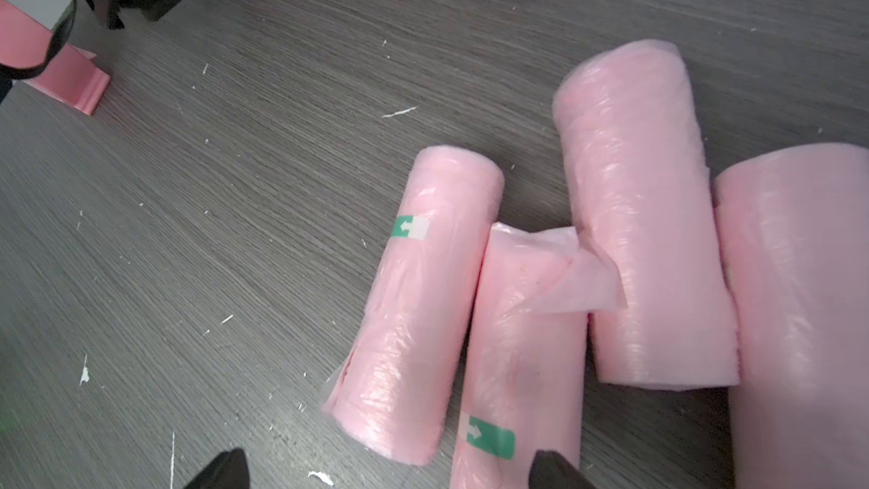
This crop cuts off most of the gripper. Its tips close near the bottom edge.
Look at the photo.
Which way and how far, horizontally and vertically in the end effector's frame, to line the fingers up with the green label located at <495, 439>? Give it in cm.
Right: 3.8 centimeters, down: 3.3 centimeters.
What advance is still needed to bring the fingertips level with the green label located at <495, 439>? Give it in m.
0.035 meters.
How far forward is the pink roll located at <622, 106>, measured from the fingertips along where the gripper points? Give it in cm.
10.6 centimeters.
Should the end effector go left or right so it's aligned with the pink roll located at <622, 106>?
Right.
